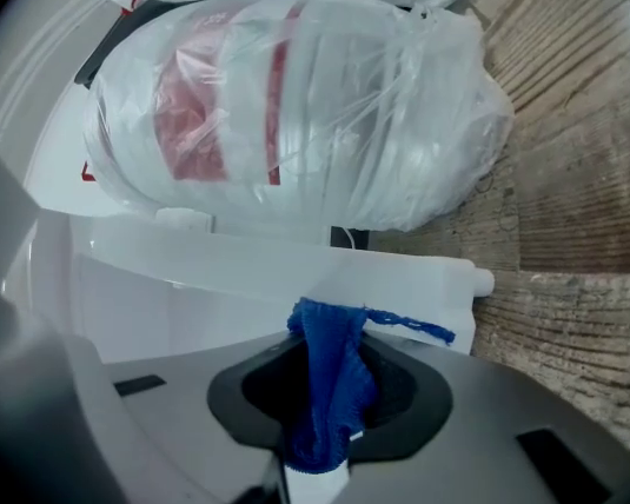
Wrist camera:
Depth reading at the surface at <350, 121>? Measure in cm. Use a full sentence.
Answer: In camera coordinates, the surface at <350, 121> has a depth of 9.0 cm.
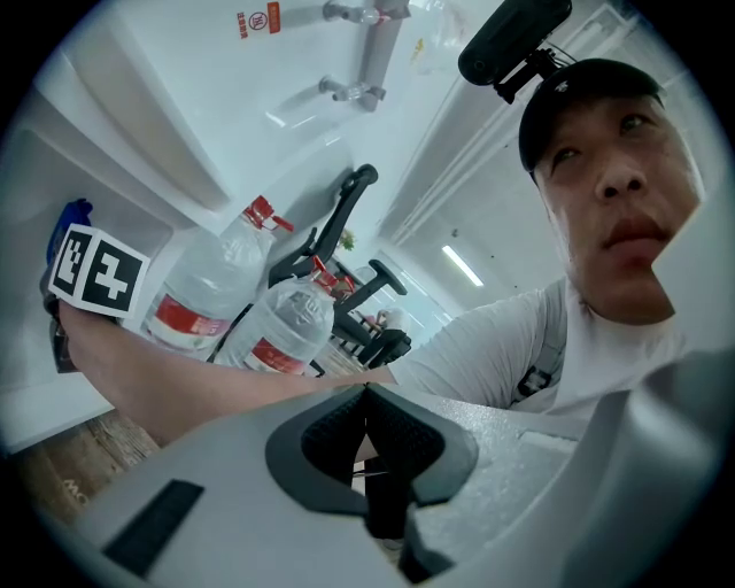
Depth reading at the surface at <258, 173>? Measure in cm. Use a full sentence.
Answer: In camera coordinates, the surface at <258, 173> has a depth of 19.2 cm.
